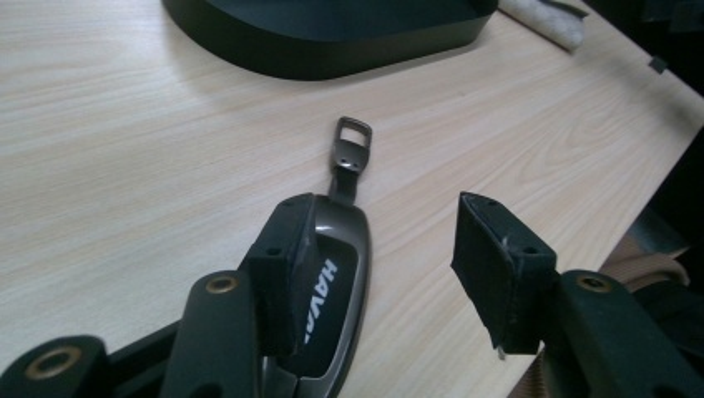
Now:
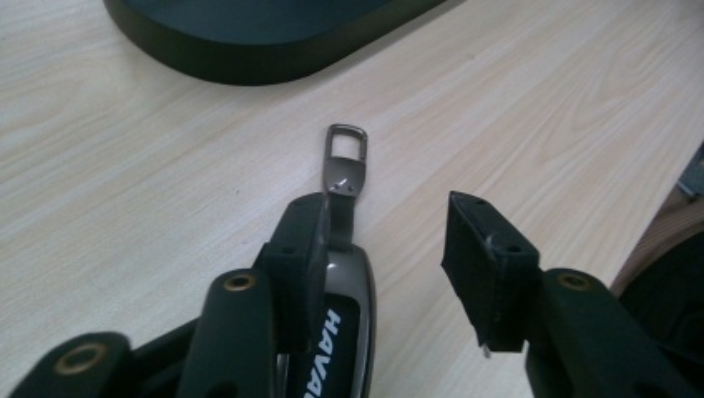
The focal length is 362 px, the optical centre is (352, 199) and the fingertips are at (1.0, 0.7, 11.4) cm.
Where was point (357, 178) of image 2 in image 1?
[361, 159]
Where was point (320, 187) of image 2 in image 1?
[327, 164]
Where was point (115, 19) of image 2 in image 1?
[169, 4]
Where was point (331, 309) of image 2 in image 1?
[329, 259]
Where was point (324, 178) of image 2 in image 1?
[332, 155]
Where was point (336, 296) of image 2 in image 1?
[336, 243]
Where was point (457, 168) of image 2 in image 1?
[447, 173]
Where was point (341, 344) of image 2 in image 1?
[336, 292]
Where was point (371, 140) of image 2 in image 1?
[374, 137]
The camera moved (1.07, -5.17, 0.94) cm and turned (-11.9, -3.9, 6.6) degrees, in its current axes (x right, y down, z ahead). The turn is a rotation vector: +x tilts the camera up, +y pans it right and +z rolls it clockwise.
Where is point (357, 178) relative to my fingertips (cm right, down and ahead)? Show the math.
In image 1: (361, 159)
Lens distortion: small
Without the rotation = (361, 159) rotated by (11.9, 3.9, -6.6) degrees = (377, 77)
Parallax in y = 77 - 178 = -101 px
Pixels from centre = 77 - 199 = -122 px
Depth = (focal length * move down - pixels from centre * move ahead) / parallax = (362 * (-5.17) - (-122) * 0.94) / (-101) = (-1871.54 - (-114.68)) / (-101) = -1756.86 / (-101) = 17.4 cm
Right of the camera = (x - centre x) * depth / focal length = (357 - 352) * 17.4 / 362 = 0.2 cm
Down from the camera = (y - centre y) * depth / focal length = (178 - 199) * 17.4 / 362 = -1.0 cm
From the fingertips = (right, down, depth) - fingertips = (0.2, -1.0, 17.4) - (1.0, 0.7, 11.4) = (-0.8, -1.7, 6.0) cm
If I closed now, would that point be between the fingertips? no
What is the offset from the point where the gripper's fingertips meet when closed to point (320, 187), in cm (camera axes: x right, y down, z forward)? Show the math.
In image 1: (327, 164)
Lens distortion: small
Without the rotation = (327, 164) rotated by (11.9, 3.9, -6.6) degrees = (343, 88)
Parallax in y = 88 - 187 = -99 px
Pixels from centre = 88 - 199 = -111 px
Depth = (focal length * move down - pixels from centre * move ahead) / parallax = (362 * (-5.17) - (-111) * 0.94) / (-99) = (-1871.54 - (-104.34)) / (-99) = -1767.2 / (-99) = 17.9 cm
Right of the camera = (x - centre x) * depth / focal length = (320 - 352) * 17.9 / 362 = -1.6 cm
Down from the camera = (y - centre y) * depth / focal length = (187 - 199) * 17.9 / 362 = -0.6 cm
From the fingertips = (right, down, depth) - fingertips = (-1.6, -0.6, 17.9) - (1.0, 0.7, 11.4) = (-2.6, -1.3, 6.5) cm
If I closed now, would that point be between the fingertips? no
